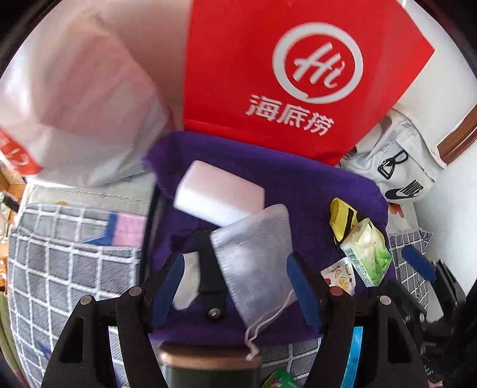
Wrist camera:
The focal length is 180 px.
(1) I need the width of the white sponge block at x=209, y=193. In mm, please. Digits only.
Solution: 73
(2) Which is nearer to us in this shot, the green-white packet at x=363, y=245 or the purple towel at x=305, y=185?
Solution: green-white packet
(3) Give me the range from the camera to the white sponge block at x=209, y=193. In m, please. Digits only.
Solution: 0.158
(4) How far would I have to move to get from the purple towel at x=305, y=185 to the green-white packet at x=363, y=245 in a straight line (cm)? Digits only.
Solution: 11.3
